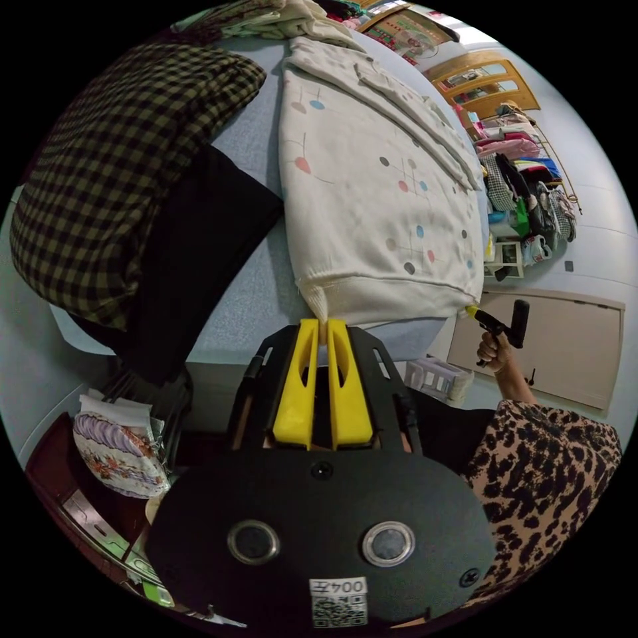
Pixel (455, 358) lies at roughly 221.2cm from the camera.
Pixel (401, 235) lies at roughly 23.8cm from the camera.
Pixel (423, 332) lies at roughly 31.4cm from the camera.
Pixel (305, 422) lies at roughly 6.5cm from the camera.
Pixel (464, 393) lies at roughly 136.7cm from the camera.
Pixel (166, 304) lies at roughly 12.9cm from the camera.
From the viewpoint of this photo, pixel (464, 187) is 32.9cm away.
